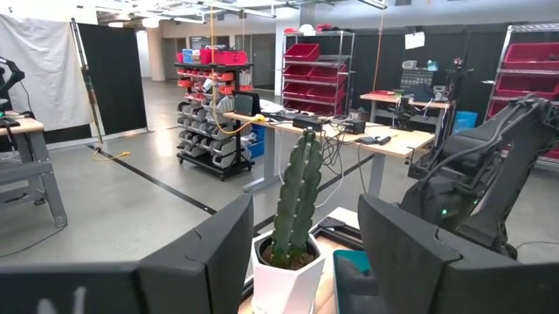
> Answer this for the image: the spot at (508, 226) closer to the camera than the cactus at pixel (293, 201)? Yes or no?
No
> Answer this for the image: the spot at (46, 186) closer to the camera than the spot at (224, 53)? Yes or no?
Yes
> Answer this for the image: the spot at (394, 253) closer to the camera than the spot at (95, 115)? Yes or no?
Yes
> Answer this for the image: the spot at (487, 105) closer to the camera than the spot at (130, 139)? Yes or no?
Yes
> I'd like to know the distance between the spot at (130, 139) and the spot at (224, 53). (Unit: m)
2.85
> How long would a straight line from the cactus at pixel (293, 201) to the spot at (394, 253) be (m)?
0.39
